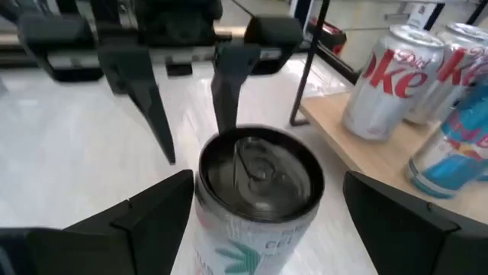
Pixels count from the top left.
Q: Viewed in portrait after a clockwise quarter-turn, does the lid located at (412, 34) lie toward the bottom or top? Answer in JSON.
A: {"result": "bottom"}
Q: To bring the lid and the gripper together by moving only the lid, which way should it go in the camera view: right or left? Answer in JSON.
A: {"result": "left"}
